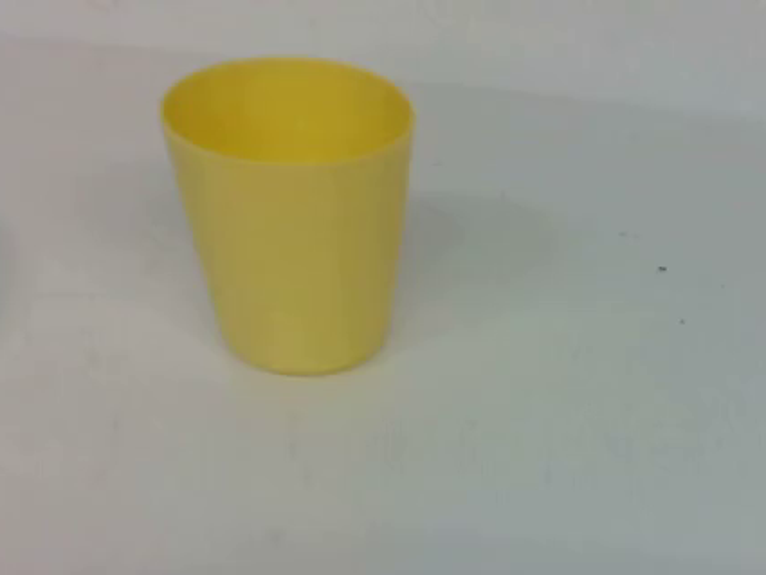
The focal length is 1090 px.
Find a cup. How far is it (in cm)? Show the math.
Position in the image: (289, 148)
Edge pixels: (288, 58), (288, 372)
Span in the image = 372 - 58 = 314 px
Actual span ≈ 10.7 cm
Depth = focal length · actual span / span in the image = 1090 · 10.7 / 314 = 37.1 cm
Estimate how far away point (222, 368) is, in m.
0.375
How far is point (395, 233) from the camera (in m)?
0.358
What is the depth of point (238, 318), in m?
0.364
